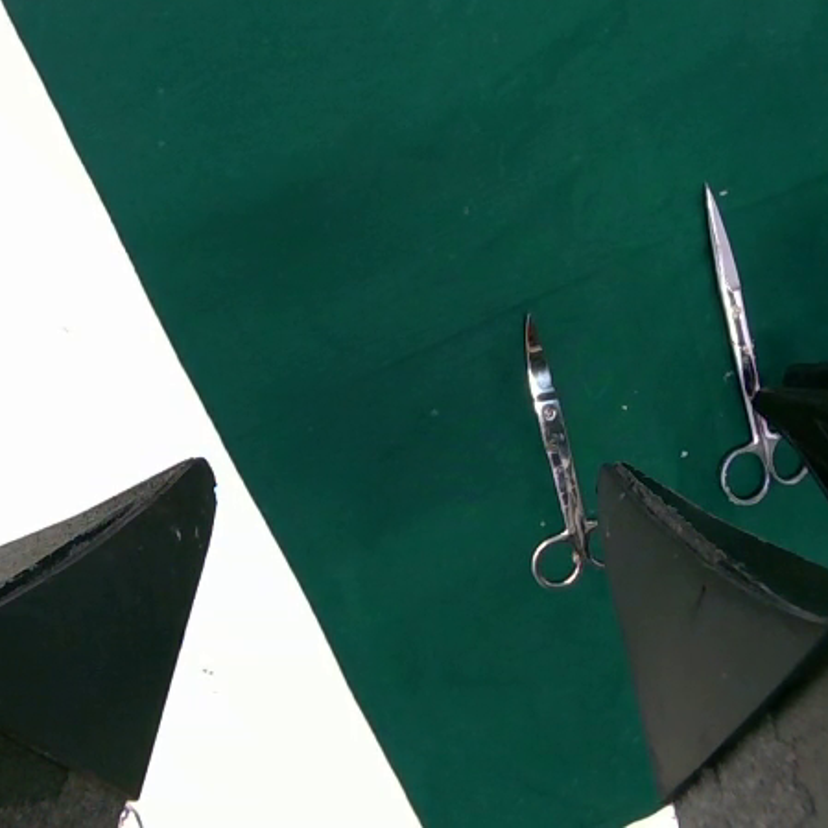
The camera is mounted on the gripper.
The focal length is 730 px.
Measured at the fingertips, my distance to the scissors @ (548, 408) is 18 centimeters.
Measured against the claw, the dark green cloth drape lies left.
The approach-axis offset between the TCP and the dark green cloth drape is 17 centimeters.
